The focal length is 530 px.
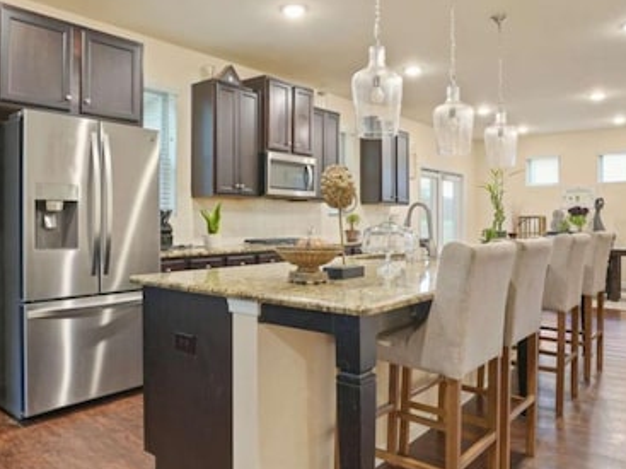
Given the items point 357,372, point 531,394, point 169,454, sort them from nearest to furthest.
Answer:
point 357,372
point 169,454
point 531,394

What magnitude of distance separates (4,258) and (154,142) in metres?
1.13

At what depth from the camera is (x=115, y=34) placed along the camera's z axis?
12.3 feet

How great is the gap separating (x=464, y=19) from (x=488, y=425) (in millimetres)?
3034

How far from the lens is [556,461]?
2558mm

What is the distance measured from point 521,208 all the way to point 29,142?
8893 millimetres

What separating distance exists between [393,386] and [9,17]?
9.50 feet

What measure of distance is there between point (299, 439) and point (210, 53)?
12.2 ft

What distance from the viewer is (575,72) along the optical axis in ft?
18.2

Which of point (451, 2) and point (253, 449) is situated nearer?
point (253, 449)

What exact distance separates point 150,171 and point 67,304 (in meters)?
0.98

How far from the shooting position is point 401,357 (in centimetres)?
198

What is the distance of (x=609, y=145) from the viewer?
29.4 feet

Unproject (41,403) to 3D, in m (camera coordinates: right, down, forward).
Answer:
(-1.51, 0.94, 2.90)

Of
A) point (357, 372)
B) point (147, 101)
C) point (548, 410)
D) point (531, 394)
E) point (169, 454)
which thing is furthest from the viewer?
point (147, 101)

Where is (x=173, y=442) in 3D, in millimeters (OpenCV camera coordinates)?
(-574, 847, 2152)

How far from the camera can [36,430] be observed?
2.78 metres

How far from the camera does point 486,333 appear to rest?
2004 mm

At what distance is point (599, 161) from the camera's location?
906 centimetres

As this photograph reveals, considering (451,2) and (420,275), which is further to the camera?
(451,2)

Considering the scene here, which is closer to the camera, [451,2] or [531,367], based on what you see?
[531,367]

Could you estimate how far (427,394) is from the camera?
2895 mm

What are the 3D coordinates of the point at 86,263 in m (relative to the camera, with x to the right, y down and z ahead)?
(-1.35, 0.17, 3.07)
